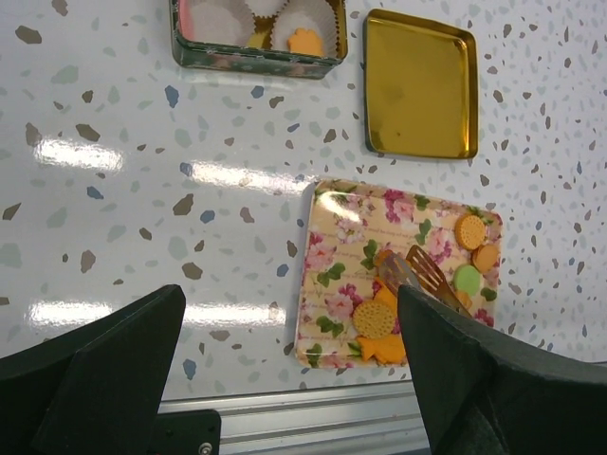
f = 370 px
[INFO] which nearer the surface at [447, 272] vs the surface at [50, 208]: surface at [50, 208]
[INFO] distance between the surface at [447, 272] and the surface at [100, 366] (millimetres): 472
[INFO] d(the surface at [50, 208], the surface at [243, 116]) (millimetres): 201
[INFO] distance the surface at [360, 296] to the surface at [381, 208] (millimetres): 111
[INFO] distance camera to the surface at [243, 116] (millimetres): 393
